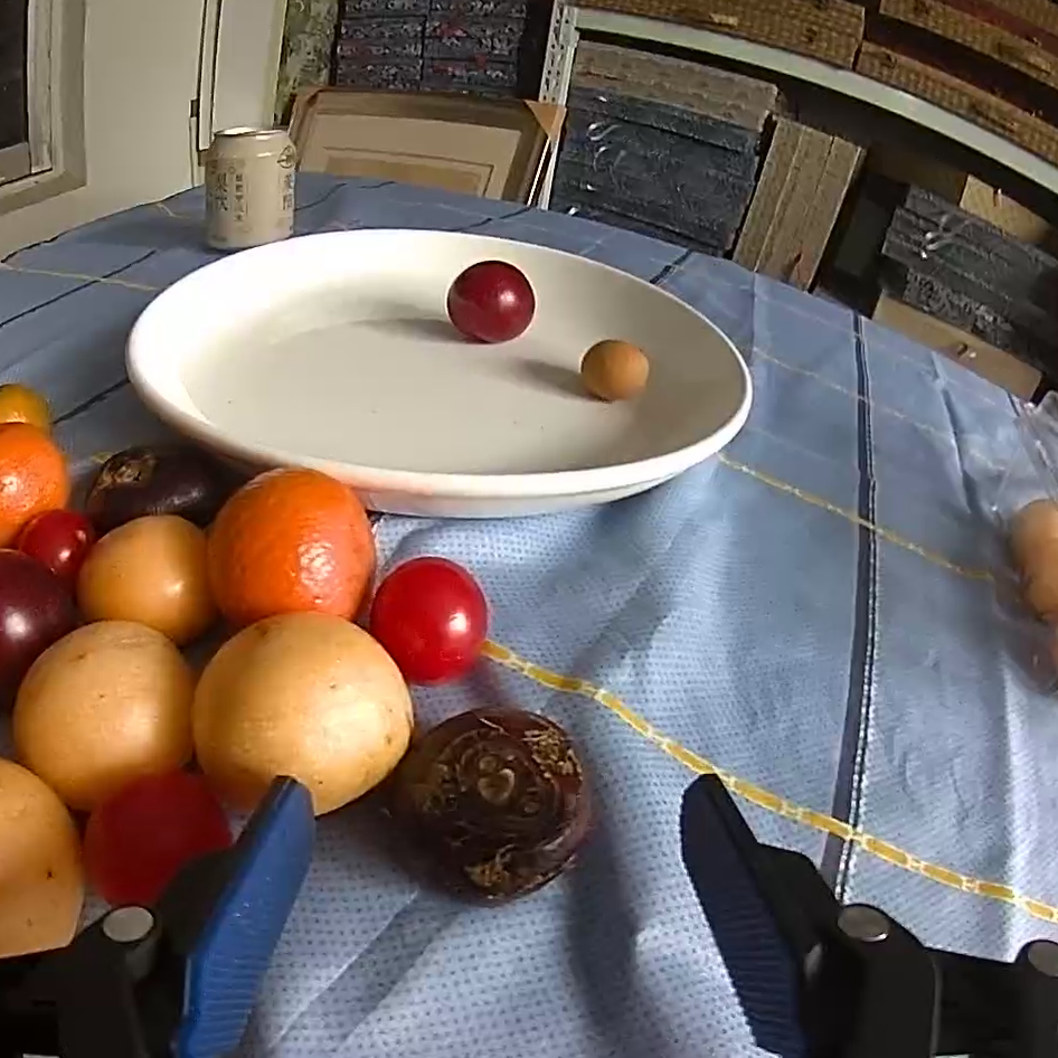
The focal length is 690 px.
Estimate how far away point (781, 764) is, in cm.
17.2
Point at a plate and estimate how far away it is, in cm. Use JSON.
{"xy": [284, 406], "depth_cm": 25.4}
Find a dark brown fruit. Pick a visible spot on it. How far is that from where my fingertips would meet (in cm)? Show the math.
Where the fingertips would meet: pixel (501, 805), depth ≈ 12.9 cm
Dark brown fruit: pixel (493, 803), depth ≈ 13.3 cm
Forward = object depth - fingertip depth = 13.3 - 12.9 = 0.4 cm
Right of the fingertips ≈ -0.2 cm
Down from the fingertips ≈ 0.1 cm
Distance = sqrt(forward^2 + right^2 + down^2) = sqrt(0.4^2 + (-0.2)^2 + 0.1^2) = 0.5 cm
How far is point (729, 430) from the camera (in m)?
0.221
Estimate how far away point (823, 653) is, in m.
0.205
